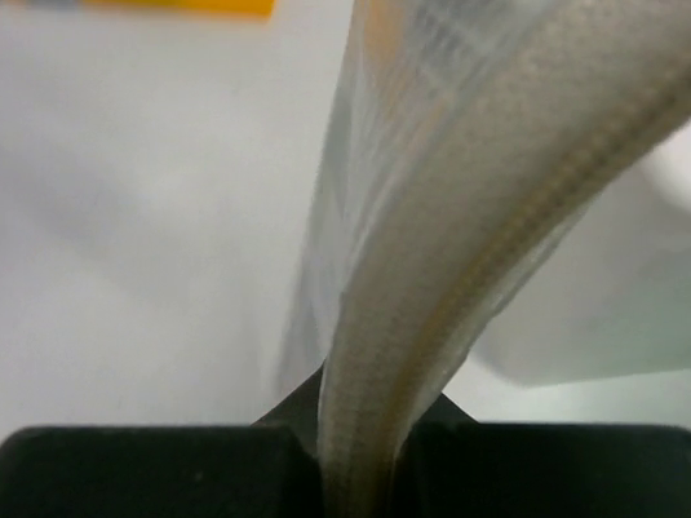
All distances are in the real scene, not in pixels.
How far are point [258, 394] and point [308, 182] from each other? -> Around 0.200 m, point to point.
Could you estimate how far point [13, 512] is from the camera? -> Point [13, 512] sits about 0.032 m away.
What's the range from the camera to point [503, 508]? -> Roughly 0.030 m from the viewpoint.
What's the depth to point [308, 182]? -> Its depth is about 0.480 m.
how far between point [503, 508] and point [611, 230] -> My estimate is 0.235 m.
